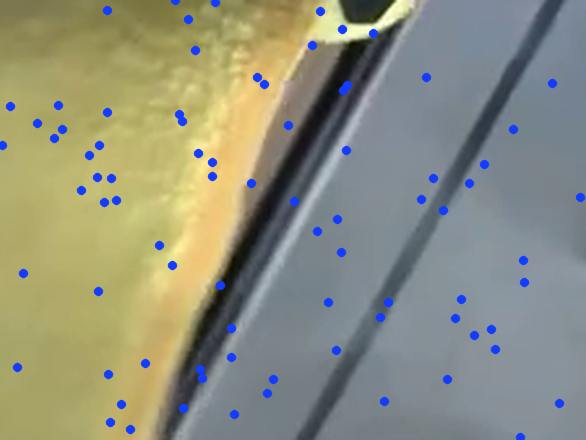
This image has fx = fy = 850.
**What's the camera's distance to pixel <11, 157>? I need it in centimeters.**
12.0 cm.

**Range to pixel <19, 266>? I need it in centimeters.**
12.5 cm.

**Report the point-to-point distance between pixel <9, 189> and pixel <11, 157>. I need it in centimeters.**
0.5 cm.

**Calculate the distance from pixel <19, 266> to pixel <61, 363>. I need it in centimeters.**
1.5 cm.

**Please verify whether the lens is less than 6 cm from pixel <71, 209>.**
No.

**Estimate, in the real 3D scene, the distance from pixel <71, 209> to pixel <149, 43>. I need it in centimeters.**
2.9 cm.

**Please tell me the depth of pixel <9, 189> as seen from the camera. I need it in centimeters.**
12.2 cm.

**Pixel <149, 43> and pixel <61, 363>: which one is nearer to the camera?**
Pixel <149, 43>.

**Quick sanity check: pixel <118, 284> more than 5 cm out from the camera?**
Yes.

